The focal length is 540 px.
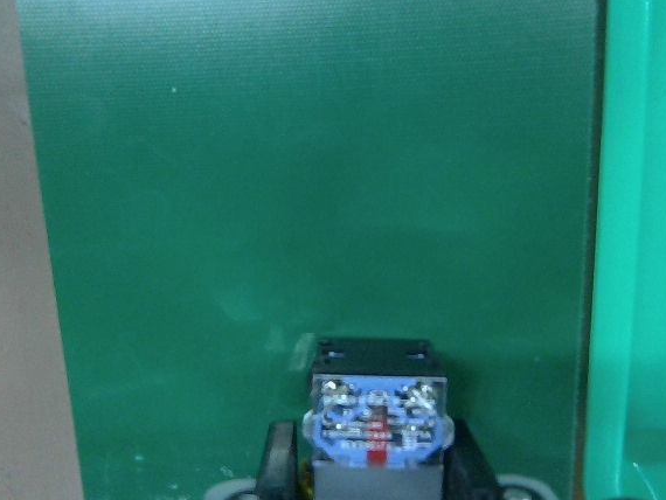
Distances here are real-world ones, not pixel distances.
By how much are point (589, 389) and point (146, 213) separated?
0.544 ft

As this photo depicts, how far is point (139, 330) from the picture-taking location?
0.15 m

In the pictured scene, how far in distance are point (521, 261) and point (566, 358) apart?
0.102ft

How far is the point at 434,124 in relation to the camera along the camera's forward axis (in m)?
0.14

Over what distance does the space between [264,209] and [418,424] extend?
68mm

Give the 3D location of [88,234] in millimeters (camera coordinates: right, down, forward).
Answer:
(-68, -4, 150)

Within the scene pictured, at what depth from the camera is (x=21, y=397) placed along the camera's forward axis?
0.24 m

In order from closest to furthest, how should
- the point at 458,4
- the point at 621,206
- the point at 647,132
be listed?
the point at 458,4 → the point at 621,206 → the point at 647,132

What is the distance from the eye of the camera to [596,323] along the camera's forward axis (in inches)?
7.59

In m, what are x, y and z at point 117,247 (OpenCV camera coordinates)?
(-0.060, -0.001, 0.150)

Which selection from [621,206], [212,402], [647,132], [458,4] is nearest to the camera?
[458,4]

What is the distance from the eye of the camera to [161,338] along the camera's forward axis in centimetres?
15.5

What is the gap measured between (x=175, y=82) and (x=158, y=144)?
0.02 meters

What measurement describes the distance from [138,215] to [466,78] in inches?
3.73

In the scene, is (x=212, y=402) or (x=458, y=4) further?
(x=212, y=402)

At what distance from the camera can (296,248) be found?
14.9 cm

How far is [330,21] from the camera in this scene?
0.14m

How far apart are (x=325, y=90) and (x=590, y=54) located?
0.221 ft

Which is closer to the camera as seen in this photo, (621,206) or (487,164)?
(487,164)

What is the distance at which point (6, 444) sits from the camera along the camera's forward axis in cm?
24.4

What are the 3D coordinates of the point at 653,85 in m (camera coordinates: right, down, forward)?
(0.120, -0.061, 0.202)

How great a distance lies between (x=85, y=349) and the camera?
0.16m
